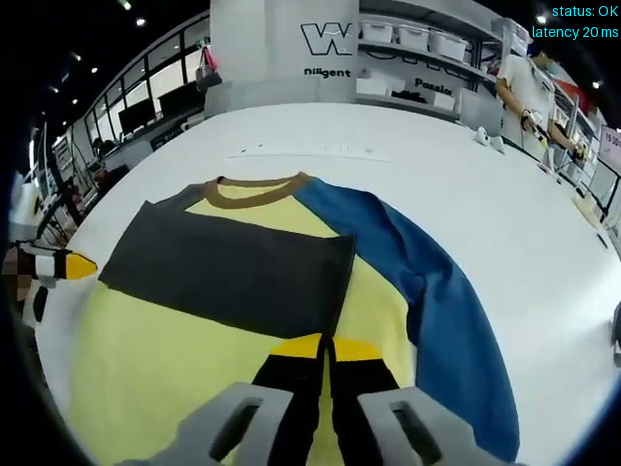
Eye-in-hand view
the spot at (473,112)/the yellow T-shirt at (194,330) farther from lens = The spot at (473,112).
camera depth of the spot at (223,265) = 15.3 cm.
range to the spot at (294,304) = 13.1 cm.
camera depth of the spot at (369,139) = 37.3 cm.
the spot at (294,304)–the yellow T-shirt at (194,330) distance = 7.9 cm.
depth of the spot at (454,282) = 12.8 cm.
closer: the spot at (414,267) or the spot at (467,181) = The spot at (414,267).
